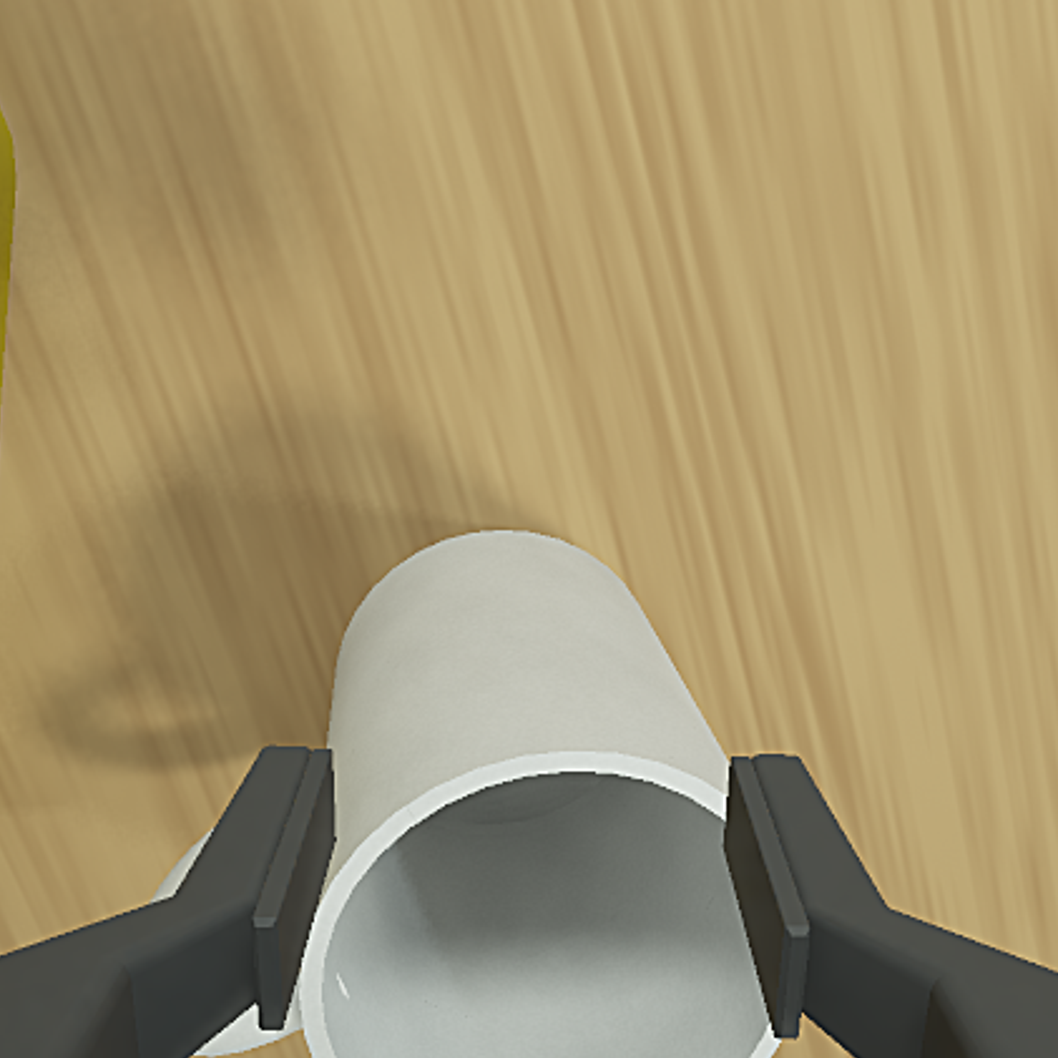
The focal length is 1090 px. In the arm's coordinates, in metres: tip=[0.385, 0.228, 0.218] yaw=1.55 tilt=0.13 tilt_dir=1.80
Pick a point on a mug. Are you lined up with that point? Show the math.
Mug: at (523, 880)
Where the gripper would land: (456, 462)
Offset right in the picture ≈ 0.013 m
Offset up in the picture ≈ -0.084 m
Picture right, in the arm's axes = (cos(yaw), sin(yaw)) = (cos(1.55), sin(1.55)) = (0.021, 1.000)
Picture up, in the arm's axes = (-sin(yaw), cos(yaw)) = (-1.000, 0.021)
Move = offset right × picture right + offset up × picture up = 0.013 × (0.021, 1.000) + (-0.084) × (-1.000, 0.021) = (0.084, 0.011) m
New position = tip + move = (0.385, 0.228) + (0.084, 0.011) = (0.469, 0.239) m
Distance to move = √(0.084² + 0.011²) = 0.085 m
Lined up (within 0.02 m)? 0.085 ≥ 0.02, so no
